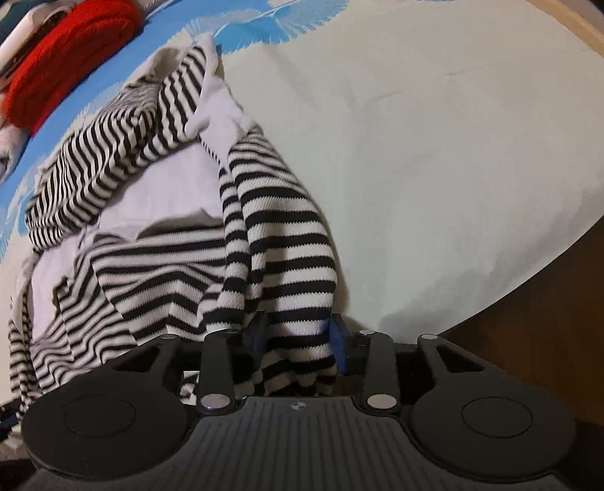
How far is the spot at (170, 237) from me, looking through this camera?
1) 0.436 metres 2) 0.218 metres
2
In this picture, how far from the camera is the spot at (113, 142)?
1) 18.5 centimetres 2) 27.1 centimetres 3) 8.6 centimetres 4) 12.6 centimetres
2
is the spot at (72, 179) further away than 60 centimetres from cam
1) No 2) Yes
1
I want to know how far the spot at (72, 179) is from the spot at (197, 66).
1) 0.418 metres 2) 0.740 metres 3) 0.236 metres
3
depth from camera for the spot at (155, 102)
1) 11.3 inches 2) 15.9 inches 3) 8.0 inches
1
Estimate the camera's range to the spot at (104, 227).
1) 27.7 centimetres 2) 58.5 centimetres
1
